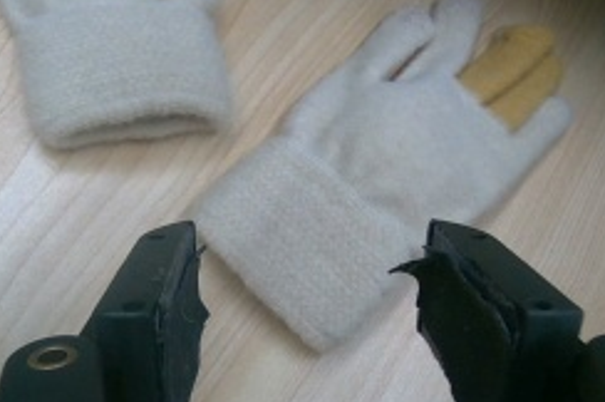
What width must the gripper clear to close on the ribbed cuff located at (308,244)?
0.074 meters.
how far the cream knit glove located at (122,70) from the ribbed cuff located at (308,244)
0.095 meters.
